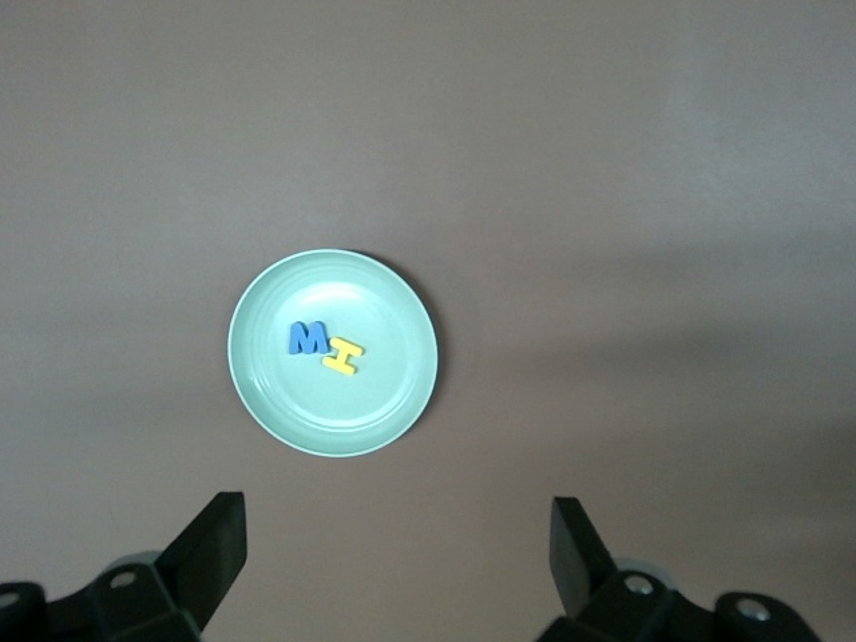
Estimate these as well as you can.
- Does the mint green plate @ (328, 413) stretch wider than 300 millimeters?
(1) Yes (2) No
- 2
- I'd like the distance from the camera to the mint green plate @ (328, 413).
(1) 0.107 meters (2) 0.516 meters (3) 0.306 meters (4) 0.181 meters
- 2
